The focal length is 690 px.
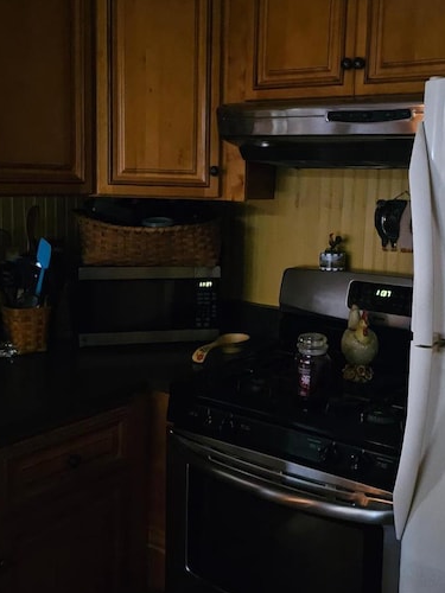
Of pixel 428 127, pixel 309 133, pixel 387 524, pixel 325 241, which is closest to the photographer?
pixel 428 127

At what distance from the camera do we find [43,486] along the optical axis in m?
1.71

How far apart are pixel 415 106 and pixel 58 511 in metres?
1.32

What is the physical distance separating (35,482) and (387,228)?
47.9 inches

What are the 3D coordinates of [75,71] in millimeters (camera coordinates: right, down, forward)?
(-431, -663, 2055)

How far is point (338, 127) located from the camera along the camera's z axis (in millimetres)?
1756

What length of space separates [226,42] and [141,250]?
2.29ft

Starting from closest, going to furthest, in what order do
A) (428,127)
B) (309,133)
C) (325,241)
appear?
(428,127), (309,133), (325,241)

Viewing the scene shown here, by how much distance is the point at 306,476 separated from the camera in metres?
1.63

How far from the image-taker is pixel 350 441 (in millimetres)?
1562

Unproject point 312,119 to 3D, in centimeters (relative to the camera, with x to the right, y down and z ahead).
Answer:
(24, -47, 179)

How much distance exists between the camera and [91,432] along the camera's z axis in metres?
1.82

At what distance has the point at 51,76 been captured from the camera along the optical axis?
2.00 m

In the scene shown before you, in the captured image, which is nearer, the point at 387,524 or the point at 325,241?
the point at 387,524

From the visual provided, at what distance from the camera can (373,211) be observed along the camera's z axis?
2186 mm

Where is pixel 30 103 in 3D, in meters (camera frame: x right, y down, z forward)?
(-0.53, -0.54, 1.96)

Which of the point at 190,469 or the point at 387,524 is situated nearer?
the point at 387,524

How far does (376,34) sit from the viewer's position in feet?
6.00

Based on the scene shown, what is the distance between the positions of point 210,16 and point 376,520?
1.52 meters

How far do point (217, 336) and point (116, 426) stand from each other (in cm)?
56

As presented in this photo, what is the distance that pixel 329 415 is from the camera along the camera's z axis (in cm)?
168

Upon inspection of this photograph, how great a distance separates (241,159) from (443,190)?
1.00 m

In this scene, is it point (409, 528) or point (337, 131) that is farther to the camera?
point (337, 131)
